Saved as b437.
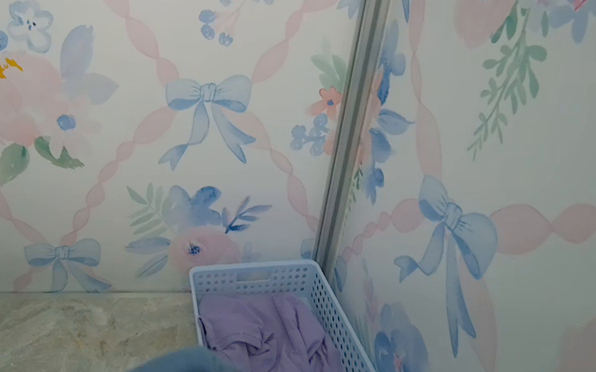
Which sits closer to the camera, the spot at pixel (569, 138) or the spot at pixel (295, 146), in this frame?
the spot at pixel (569, 138)

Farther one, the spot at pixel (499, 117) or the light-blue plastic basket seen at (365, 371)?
the light-blue plastic basket seen at (365, 371)

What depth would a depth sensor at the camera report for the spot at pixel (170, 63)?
roughly 669 mm

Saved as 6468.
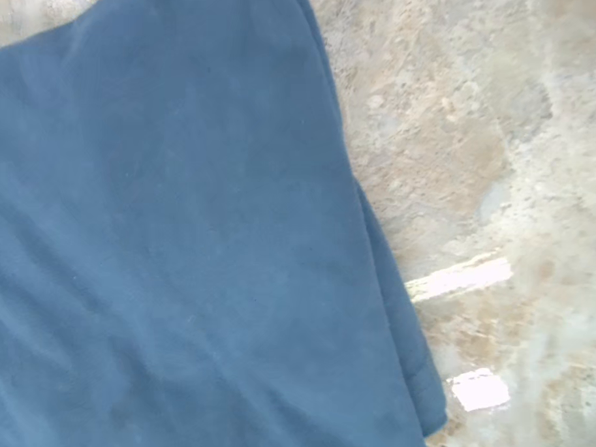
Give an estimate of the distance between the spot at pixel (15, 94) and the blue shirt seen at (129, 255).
roughly 81 mm

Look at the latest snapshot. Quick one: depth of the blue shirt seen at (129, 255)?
roughly 175 mm

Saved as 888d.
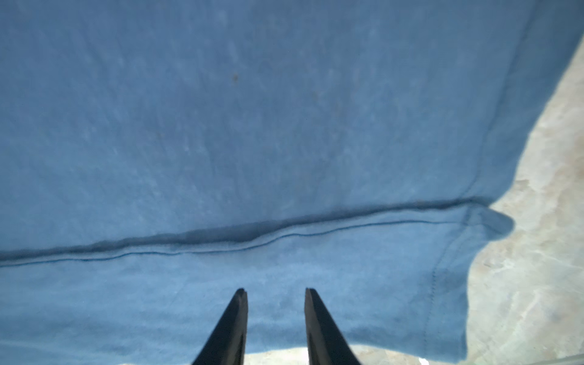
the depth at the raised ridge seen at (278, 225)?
roughly 107 mm

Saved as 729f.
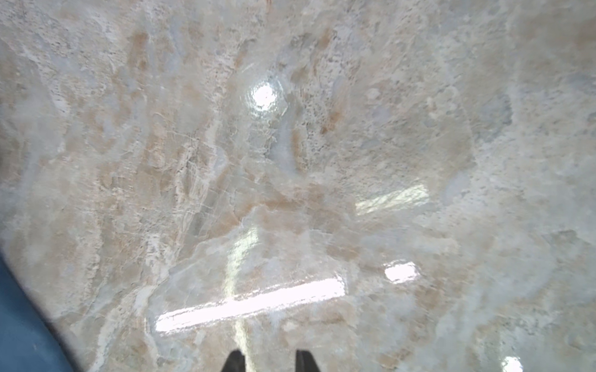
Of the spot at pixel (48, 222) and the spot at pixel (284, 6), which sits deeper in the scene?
the spot at pixel (48, 222)

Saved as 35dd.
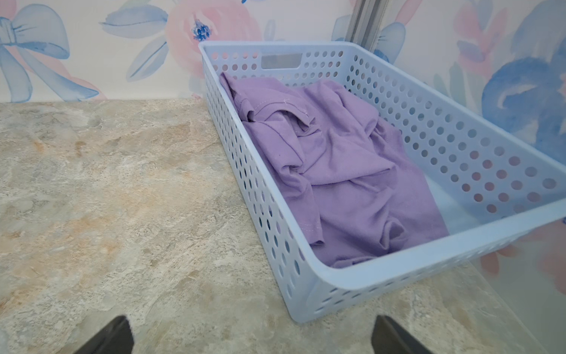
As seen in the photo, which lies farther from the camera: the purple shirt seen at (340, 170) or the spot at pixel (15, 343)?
the purple shirt seen at (340, 170)

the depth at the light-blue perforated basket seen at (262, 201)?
roughly 198 mm

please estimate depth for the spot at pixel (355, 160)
roughly 289 mm

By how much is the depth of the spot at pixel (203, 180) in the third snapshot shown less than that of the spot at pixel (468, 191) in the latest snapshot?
201 mm

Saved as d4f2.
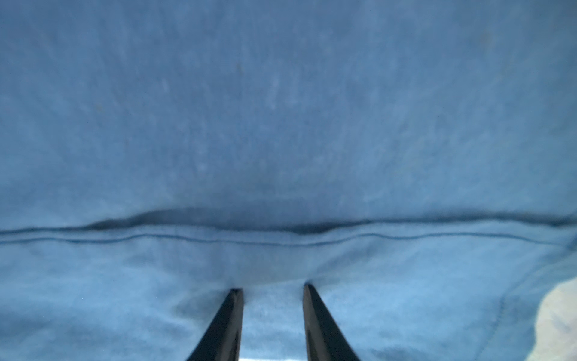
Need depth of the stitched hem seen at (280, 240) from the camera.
roughly 79 mm

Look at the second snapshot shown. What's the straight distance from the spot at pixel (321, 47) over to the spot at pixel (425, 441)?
roughly 149 mm

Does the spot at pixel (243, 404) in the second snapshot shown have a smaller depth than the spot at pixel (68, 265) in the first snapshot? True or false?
true

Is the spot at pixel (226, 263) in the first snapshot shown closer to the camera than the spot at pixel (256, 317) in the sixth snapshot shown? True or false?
false

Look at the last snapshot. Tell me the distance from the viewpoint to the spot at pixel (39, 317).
roughly 93 mm

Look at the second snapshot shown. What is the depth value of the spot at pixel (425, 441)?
roughly 179 mm

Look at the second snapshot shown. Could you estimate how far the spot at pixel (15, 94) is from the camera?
roughly 172 mm

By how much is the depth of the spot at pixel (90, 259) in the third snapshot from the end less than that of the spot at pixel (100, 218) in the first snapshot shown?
588 mm

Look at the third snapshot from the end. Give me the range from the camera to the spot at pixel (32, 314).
roughly 177 mm

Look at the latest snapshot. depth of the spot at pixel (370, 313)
roughly 107 mm

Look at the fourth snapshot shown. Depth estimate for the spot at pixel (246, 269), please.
roughly 165 mm

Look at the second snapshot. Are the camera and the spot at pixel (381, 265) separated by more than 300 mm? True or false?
false

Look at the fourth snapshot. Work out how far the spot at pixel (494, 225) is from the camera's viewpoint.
roughly 154 mm

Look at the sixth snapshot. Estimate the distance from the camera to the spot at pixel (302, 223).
roughly 78 mm

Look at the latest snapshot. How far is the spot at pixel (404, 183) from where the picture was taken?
roughly 72 mm

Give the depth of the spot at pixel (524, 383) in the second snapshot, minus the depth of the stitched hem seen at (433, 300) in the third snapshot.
57 mm

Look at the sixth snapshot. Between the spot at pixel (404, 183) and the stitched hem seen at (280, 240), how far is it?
roughly 50 mm

